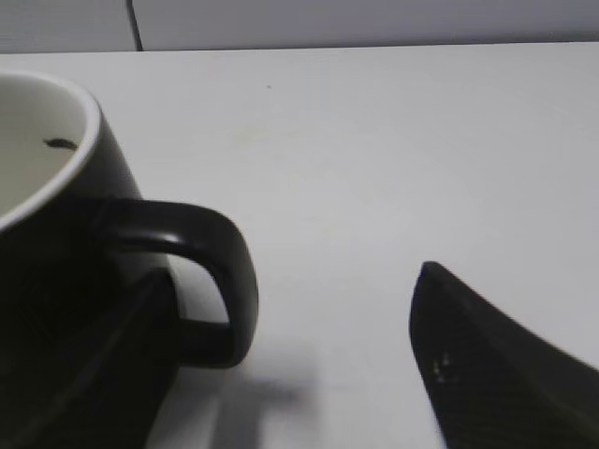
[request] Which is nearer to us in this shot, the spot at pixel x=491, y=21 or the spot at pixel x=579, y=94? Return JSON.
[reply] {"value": "spot at pixel x=579, y=94"}
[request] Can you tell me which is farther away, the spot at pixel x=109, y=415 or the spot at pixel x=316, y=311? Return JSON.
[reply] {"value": "spot at pixel x=316, y=311"}
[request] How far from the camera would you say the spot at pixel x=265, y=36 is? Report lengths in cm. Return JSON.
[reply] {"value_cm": 33.7}
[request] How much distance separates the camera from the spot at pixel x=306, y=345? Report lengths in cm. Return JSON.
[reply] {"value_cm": 16.0}
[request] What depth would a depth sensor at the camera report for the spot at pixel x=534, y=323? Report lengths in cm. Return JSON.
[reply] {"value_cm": 16.6}
